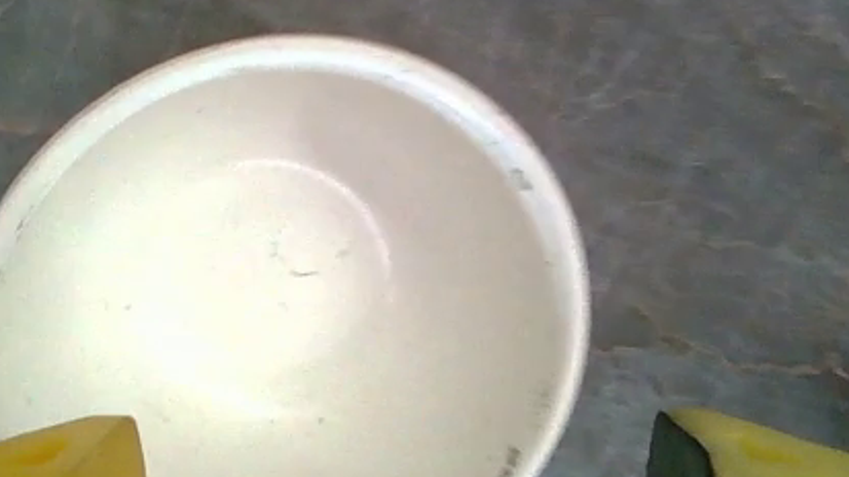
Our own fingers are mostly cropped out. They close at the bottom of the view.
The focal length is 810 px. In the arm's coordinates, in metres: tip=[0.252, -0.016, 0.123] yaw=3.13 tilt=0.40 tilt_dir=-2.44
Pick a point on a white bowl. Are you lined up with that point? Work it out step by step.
White bowl: pixel (294, 251)
Spot straight below the gripper: (264, 229)
Offset right in the picture ~ 0.007 m
Offset up in the picture ~ -0.005 m
Picture right, in the arm's axes = (cos(yaw), sin(yaw)) = (cos(3.13), sin(3.13)) = (-1.000, 0.012)
Picture up, in the arm's axes = (-sin(yaw), cos(yaw)) = (-0.012, -1.000)
Move = offset right * picture right + offset up * picture up = 0.007 * (-1.000, 0.012) + (-0.005) * (-0.012, -1.000) = (-0.007, 0.005) m
New position = tip + move = (0.252, -0.016) + (-0.007, 0.005) = (0.245, -0.011) m
Distance to move = sqrt((-0.007)**2 + 0.005**2) = 0.009 m
Lined up (within 0.02 m)? 0.009 < 0.02, so yes
